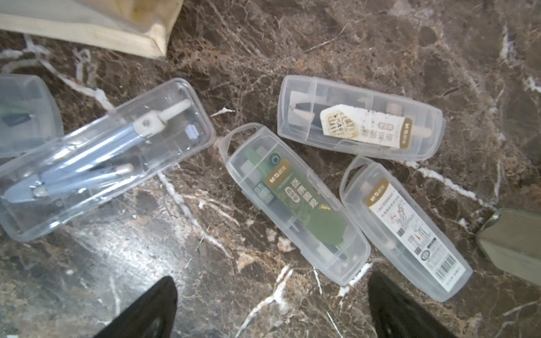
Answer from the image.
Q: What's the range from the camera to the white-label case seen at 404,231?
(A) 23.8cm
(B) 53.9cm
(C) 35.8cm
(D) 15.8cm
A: (D) 15.8cm
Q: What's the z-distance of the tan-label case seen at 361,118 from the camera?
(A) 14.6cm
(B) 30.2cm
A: (A) 14.6cm
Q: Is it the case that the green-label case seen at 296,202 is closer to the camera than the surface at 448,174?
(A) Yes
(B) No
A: (A) Yes
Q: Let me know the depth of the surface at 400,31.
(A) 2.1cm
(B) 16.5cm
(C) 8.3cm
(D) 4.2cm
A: (B) 16.5cm
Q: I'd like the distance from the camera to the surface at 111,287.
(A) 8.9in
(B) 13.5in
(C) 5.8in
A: (C) 5.8in
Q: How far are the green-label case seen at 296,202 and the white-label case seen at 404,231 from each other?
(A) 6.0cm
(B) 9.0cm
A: (B) 9.0cm
